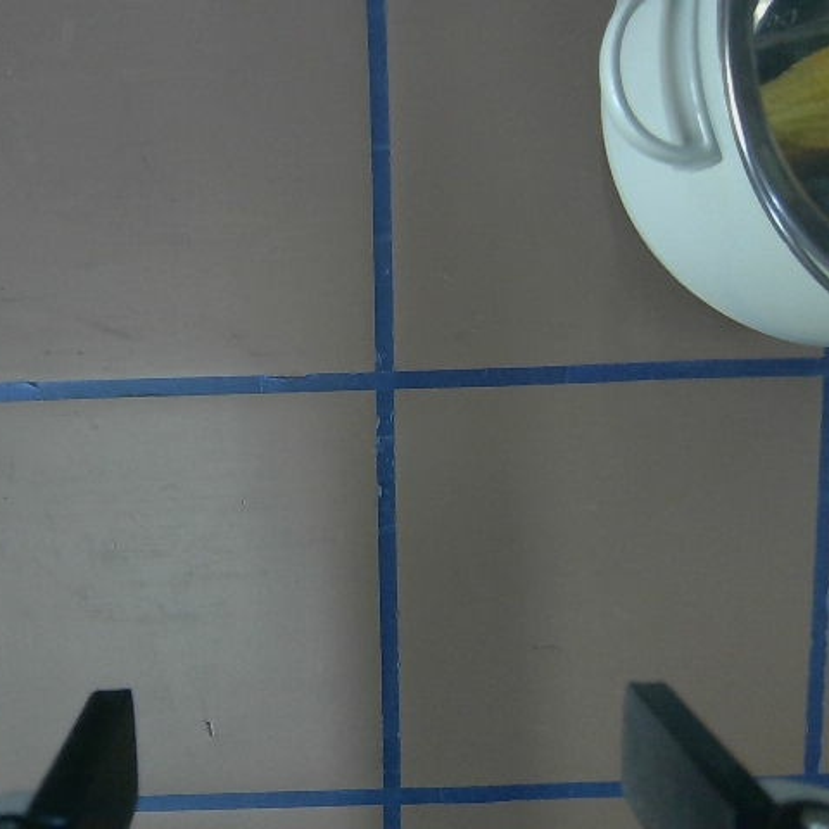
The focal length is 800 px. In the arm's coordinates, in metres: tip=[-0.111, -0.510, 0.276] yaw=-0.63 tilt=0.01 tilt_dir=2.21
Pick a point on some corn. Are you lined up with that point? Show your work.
Corn: pixel (810, 102)
Spot straight below the gripper: (340, 470)
Gap right in the image: about 0.194 m
Gap up in the image: about 0.167 m
Image right, in the arm's axes = (cos(yaw), sin(yaw)) = (cos(-0.63), sin(-0.63)) = (0.808, -0.589)
Image up, in the arm's axes = (-sin(yaw), cos(yaw)) = (0.589, 0.808)
Move = gap right * image right + gap up * image up = 0.194 * (0.808, -0.589) + 0.167 * (0.589, 0.808) = (0.255, 0.021) m
Goal = tip + move = (-0.111, -0.510) + (0.255, 0.021) = (0.144, -0.489) m
Length of the move = sqrt(0.255^2 + 0.021^2) = 0.256 m
Lined up (within 0.02 m)? 0.256 >= 0.02, so no
